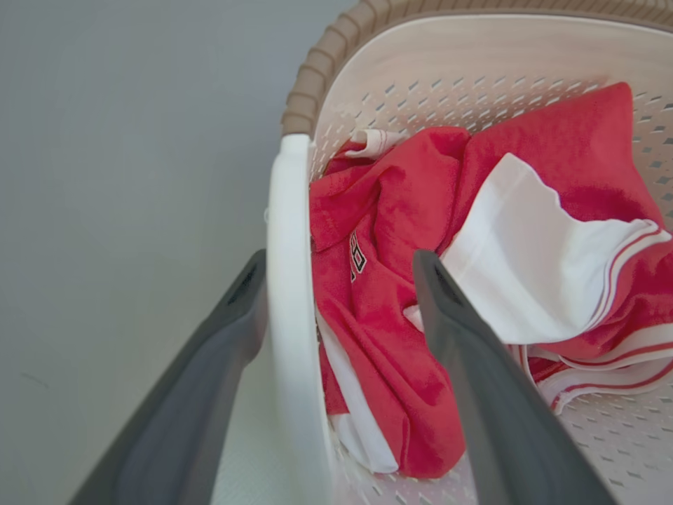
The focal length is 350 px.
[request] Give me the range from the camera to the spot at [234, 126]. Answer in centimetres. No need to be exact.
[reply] ~22 centimetres.
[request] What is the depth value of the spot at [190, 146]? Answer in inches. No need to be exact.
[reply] ~9 inches.
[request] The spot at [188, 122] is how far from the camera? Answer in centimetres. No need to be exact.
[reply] ~22 centimetres.
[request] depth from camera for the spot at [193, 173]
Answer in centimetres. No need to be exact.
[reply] ~22 centimetres.
